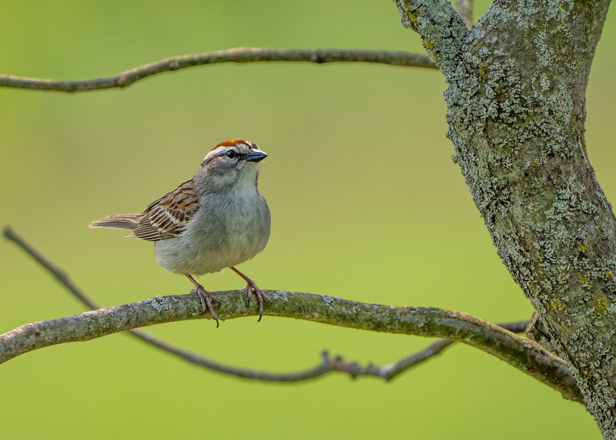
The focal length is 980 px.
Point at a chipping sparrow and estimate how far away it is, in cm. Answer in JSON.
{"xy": [208, 218], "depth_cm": 46.8}
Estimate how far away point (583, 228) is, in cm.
34.5
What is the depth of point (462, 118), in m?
0.348
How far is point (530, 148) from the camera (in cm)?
34.2
